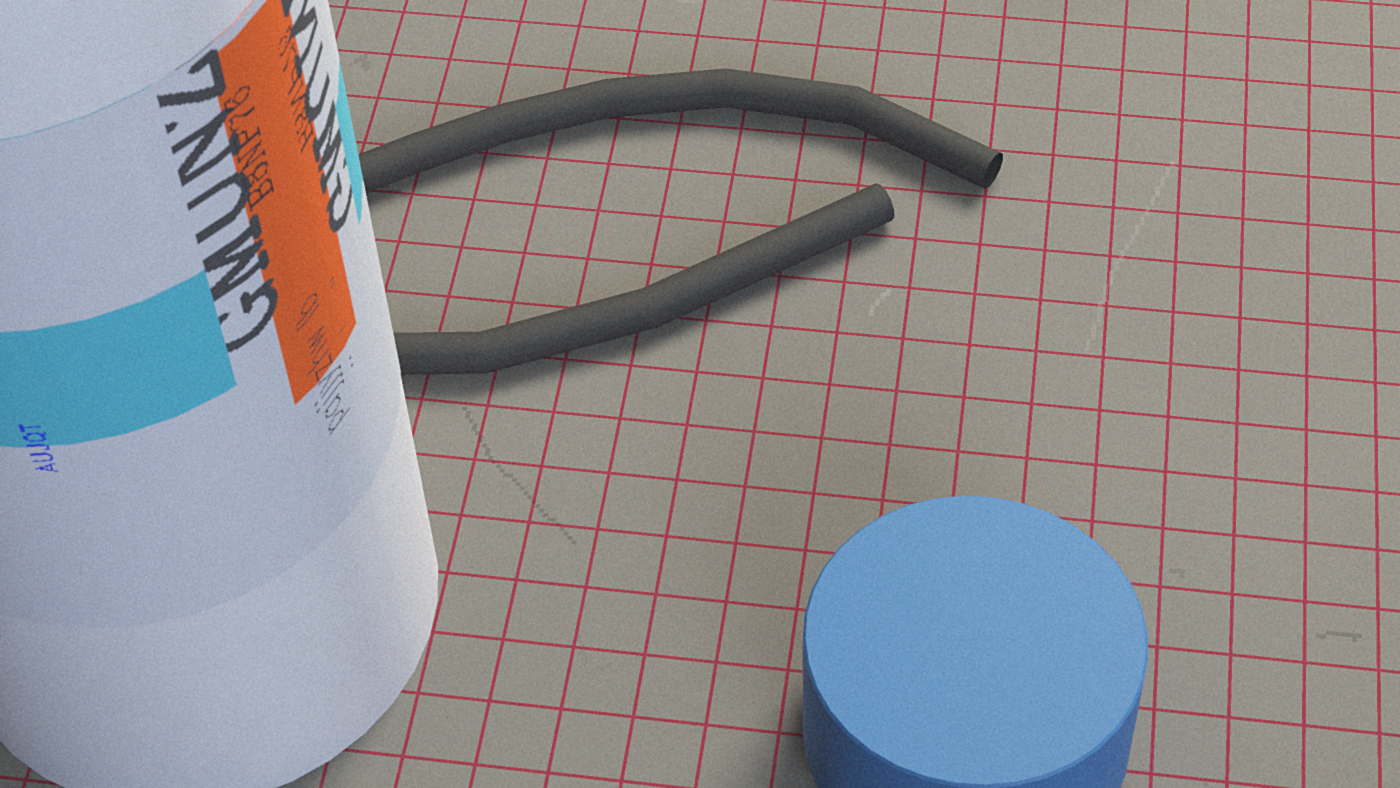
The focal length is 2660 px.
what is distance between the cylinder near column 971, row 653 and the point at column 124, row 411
101 mm

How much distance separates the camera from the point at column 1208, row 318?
356 mm

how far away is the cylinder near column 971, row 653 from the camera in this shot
300 mm

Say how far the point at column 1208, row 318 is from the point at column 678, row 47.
89 mm

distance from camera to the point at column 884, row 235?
367 mm

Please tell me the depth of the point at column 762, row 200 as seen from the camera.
371 mm

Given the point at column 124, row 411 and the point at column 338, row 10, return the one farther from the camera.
the point at column 338, row 10

